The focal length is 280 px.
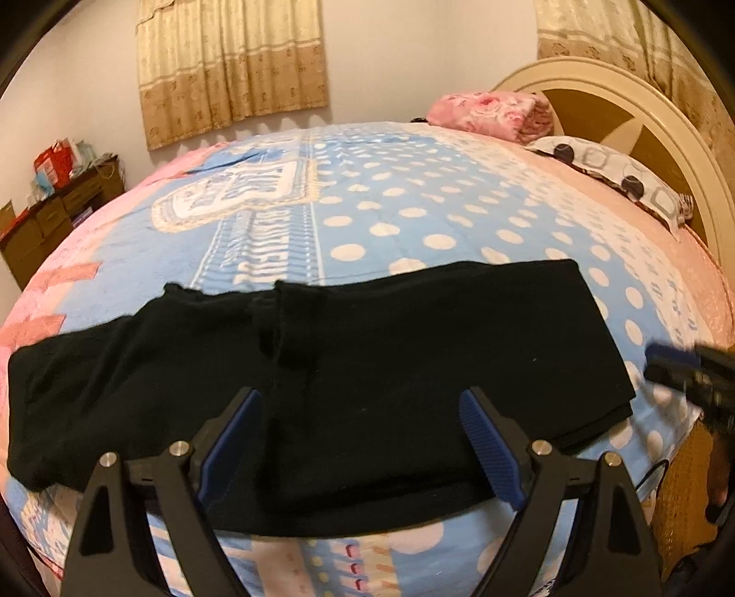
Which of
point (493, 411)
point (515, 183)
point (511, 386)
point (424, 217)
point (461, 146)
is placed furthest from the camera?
point (461, 146)

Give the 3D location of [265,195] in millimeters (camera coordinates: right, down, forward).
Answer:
(-142, -178, 382)

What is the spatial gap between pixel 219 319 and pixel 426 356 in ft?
0.41

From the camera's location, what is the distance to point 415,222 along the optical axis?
28.8 cm

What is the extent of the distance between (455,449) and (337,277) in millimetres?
157

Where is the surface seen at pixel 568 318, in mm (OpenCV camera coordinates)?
(145, 3, 155)

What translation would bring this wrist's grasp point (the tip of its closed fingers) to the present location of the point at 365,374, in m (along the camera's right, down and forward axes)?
(0.004, -0.004, 0.009)

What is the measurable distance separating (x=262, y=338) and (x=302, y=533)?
0.346ft

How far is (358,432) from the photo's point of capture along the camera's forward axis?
0.394 feet

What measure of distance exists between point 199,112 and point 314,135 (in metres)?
1.46

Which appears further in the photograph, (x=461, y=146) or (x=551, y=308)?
(x=461, y=146)

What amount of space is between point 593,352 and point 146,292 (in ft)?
1.27

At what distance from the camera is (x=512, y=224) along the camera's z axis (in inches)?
11.28

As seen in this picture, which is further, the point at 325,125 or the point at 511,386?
the point at 325,125

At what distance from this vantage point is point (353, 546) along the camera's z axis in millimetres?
103

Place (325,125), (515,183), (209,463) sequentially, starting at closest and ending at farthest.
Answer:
(209,463), (515,183), (325,125)

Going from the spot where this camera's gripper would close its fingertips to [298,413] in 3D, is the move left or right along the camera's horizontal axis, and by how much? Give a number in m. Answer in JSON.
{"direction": "left", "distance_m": 0.029}

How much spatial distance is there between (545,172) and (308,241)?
65.8cm

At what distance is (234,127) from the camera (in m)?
1.67

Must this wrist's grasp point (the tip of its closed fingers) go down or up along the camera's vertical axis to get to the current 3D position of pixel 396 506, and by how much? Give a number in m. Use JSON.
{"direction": "down", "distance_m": 0.056}

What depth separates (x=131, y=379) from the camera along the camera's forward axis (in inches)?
5.57

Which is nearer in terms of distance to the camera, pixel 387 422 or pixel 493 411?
pixel 493 411

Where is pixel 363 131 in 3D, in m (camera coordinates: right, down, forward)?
(0.015, -0.701, 0.915)

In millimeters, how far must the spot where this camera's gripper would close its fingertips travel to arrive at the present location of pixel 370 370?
13

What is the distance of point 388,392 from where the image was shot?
5.27 inches

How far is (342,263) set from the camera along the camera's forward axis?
23.9cm

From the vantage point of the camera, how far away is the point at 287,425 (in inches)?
4.79
